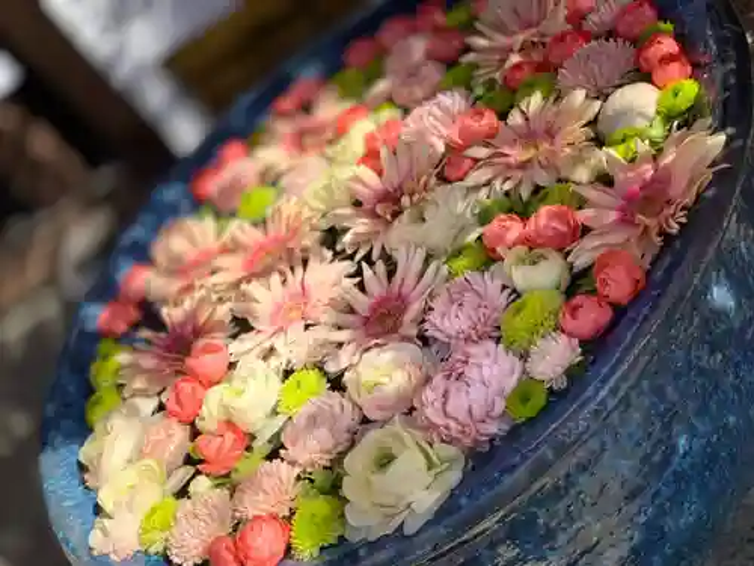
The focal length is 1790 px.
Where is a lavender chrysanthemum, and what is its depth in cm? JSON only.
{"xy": [468, 308], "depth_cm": 86.4}
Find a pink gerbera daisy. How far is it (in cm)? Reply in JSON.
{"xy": [647, 195], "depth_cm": 84.2}
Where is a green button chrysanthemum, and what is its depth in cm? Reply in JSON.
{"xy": [315, 526], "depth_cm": 85.3}
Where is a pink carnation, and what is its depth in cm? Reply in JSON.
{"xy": [469, 396], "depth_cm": 82.4}
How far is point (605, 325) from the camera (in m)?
0.818
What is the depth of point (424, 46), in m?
1.058
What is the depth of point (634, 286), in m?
0.816
